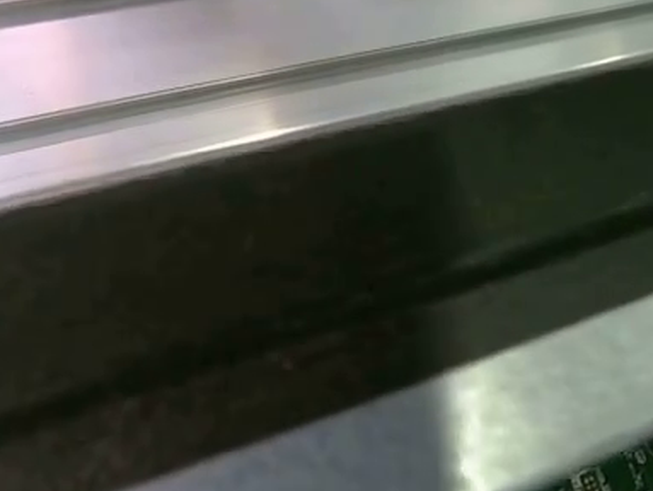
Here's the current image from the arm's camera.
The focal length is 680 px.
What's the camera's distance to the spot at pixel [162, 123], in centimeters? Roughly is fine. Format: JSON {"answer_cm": 21}
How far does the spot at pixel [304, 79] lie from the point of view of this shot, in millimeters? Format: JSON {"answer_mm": 232}
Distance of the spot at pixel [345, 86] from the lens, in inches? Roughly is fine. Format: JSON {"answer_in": 9}
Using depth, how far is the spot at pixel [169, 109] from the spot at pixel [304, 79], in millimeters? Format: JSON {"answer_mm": 48}
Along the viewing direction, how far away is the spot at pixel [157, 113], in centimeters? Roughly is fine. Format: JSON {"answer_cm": 21}
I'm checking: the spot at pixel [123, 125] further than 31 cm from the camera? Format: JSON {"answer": false}
